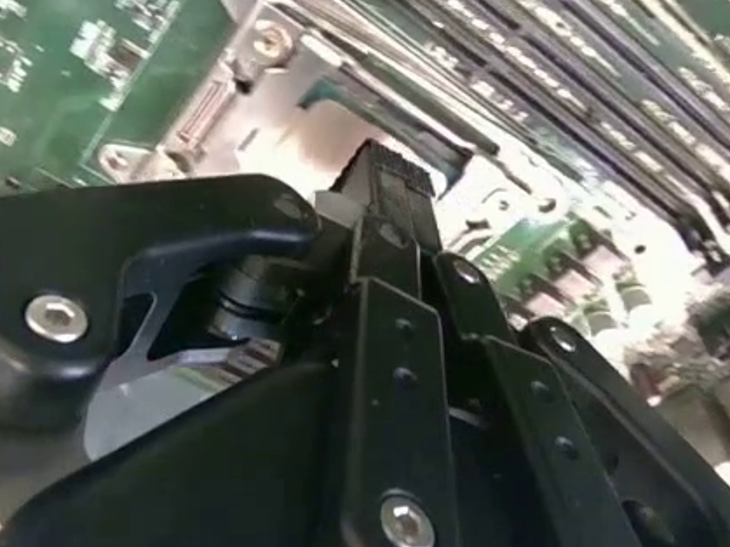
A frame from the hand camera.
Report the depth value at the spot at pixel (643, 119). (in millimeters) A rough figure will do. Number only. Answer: 163
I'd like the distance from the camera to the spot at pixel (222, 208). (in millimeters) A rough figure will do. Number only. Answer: 106
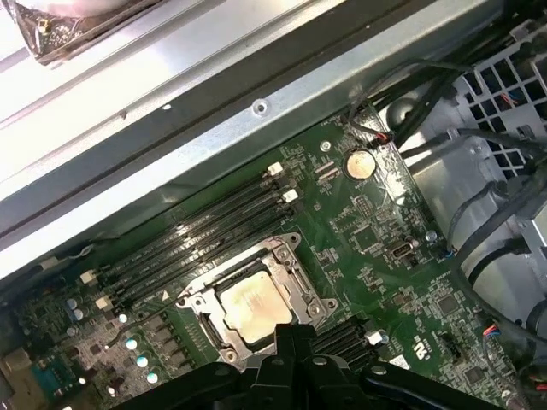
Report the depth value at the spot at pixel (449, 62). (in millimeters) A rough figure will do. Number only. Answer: 228
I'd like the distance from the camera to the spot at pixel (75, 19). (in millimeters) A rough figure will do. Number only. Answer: 254
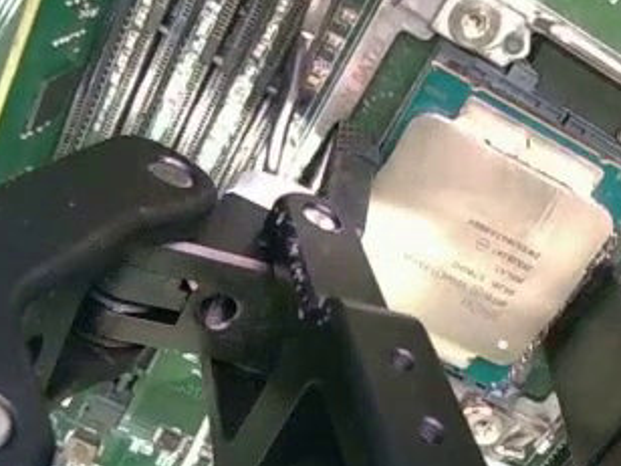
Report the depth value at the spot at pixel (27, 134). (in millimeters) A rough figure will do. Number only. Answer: 137
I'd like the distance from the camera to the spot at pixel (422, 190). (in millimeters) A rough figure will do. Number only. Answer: 144
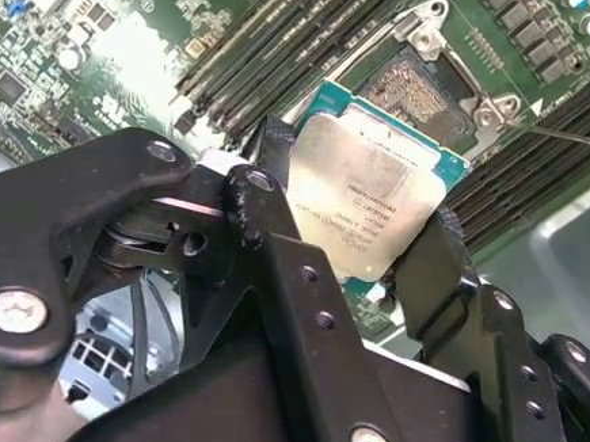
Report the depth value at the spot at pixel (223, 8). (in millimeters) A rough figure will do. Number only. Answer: 225
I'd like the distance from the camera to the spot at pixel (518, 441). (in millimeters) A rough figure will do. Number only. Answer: 77
